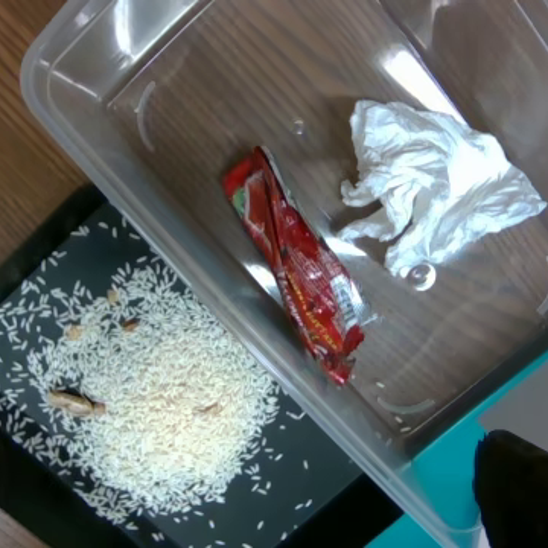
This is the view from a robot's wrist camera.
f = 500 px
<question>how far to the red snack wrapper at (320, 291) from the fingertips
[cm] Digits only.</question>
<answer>19.6</answer>
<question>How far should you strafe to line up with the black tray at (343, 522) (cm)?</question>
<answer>right 6.7</answer>
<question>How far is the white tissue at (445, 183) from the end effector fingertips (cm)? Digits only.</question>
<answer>19.7</answer>
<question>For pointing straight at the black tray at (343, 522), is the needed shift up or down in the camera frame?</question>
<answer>down</answer>
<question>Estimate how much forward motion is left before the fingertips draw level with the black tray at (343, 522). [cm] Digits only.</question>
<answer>15.3</answer>
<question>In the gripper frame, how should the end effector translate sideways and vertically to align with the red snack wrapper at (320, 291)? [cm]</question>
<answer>right 4.4, down 6.1</answer>
